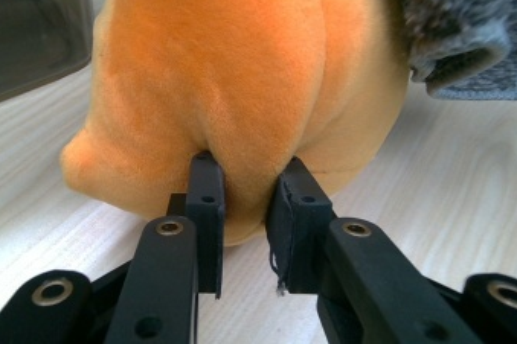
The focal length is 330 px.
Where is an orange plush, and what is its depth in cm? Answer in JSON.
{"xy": [252, 66], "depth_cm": 8.3}
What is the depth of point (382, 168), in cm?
20.3
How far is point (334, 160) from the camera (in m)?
0.127
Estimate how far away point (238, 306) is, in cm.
14.8
